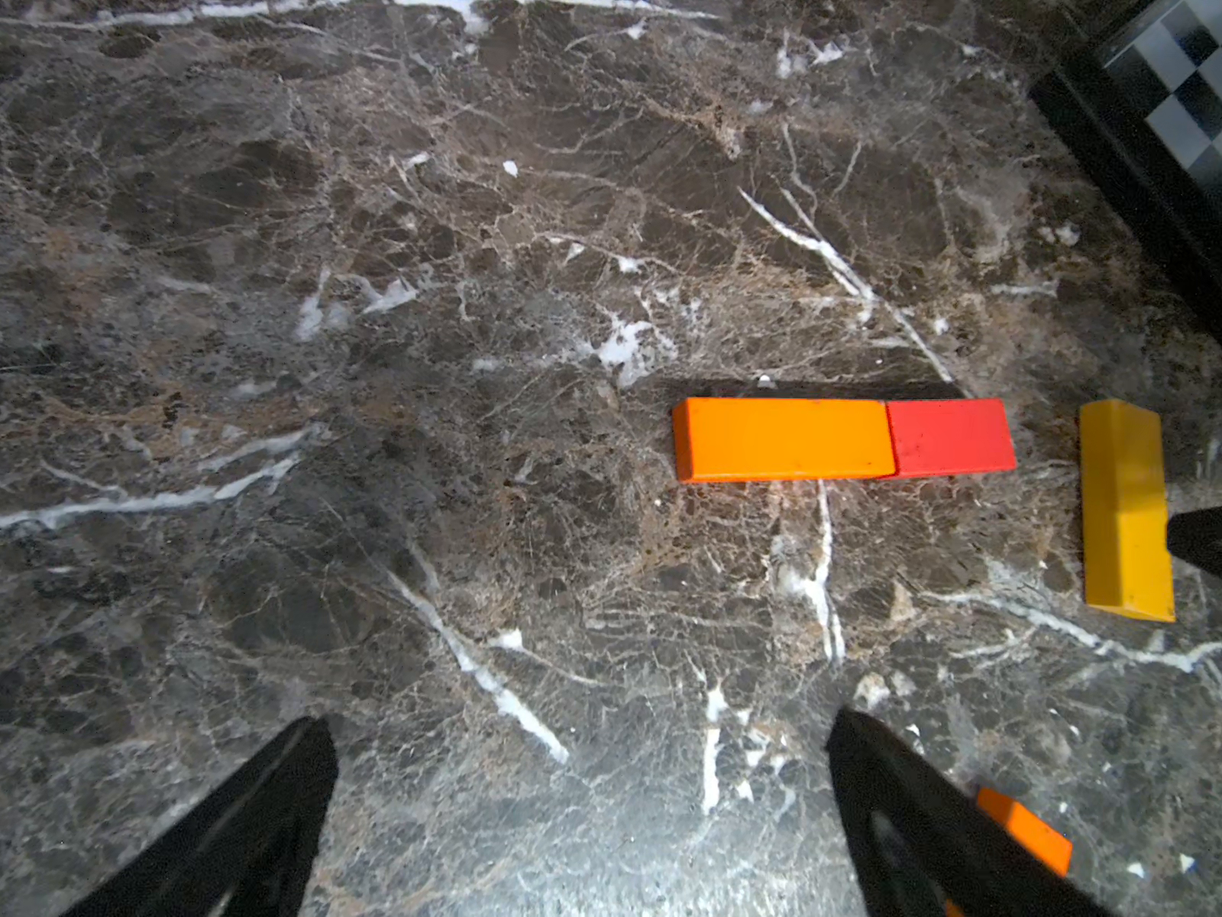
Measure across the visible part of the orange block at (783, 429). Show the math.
Actual size ≈ 3.0 cm
Endpoints: (782, 399), (785, 479)
Size in the image = √((785 - 782)² + (479 - 399)²) = 80 px
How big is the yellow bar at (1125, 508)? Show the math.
Actual size ≈ 9.1 cm
Endpoints: (1120, 401), (1130, 616)
Size in the image = √((1130 - 1120)² + (616 - 401)²) = 215 px
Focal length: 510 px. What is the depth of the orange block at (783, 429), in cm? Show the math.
Distance from the camera = focal length · actual size / size in the image = 510 · 3.0 / 80 = 19.1 cm
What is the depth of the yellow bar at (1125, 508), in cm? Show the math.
Distance from the camera = focal length · actual size / size in the image = 510 · 9.1 / 215 = 21.6 cm
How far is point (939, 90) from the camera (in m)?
0.277
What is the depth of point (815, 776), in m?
0.191
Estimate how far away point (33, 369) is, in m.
0.163
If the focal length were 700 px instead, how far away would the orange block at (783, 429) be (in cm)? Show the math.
Distance from the camera = focal length · actual size / size in the image = 700 · 3.0 / 80 = 26.2 cm
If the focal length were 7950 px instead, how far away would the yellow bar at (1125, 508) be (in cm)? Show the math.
Distance from the camera = focal length · actual size / size in the image = 7950 · 9.1 / 215 = 336.5 cm
